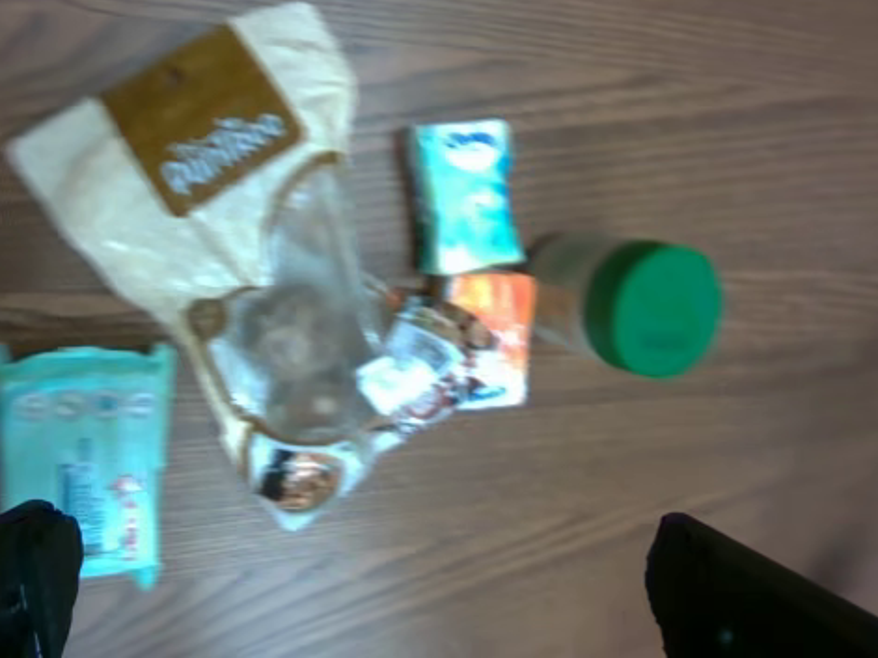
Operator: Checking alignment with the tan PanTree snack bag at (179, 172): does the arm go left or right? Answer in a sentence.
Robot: For the tan PanTree snack bag, it's left.
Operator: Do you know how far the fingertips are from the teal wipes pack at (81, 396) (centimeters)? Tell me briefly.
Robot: 21.7 centimetres.
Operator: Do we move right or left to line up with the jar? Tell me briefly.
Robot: Right, no doubt.
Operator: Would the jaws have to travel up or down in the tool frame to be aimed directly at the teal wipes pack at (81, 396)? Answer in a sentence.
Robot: Go down.
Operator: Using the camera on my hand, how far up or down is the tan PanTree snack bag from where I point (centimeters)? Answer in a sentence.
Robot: Moving 1.7 centimetres up aligns it.
